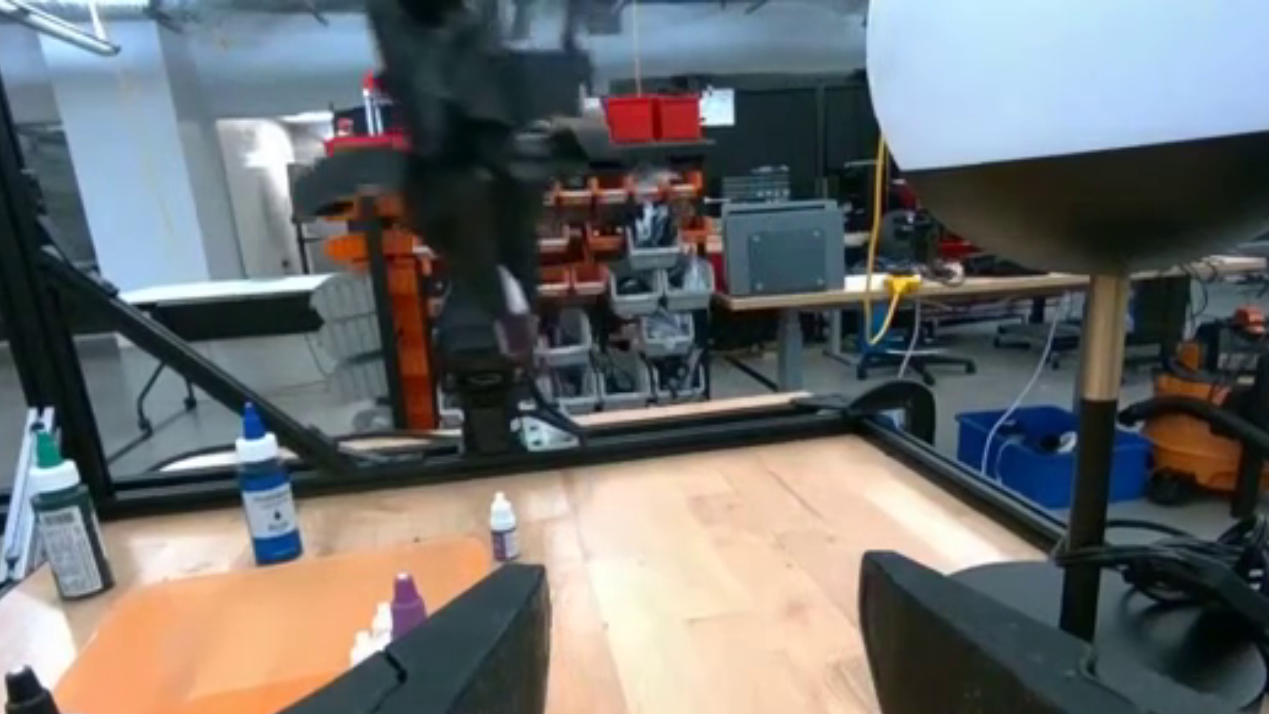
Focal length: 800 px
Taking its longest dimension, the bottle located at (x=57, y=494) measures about 0.12 meters.
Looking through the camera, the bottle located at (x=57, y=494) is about 0.54 meters away.
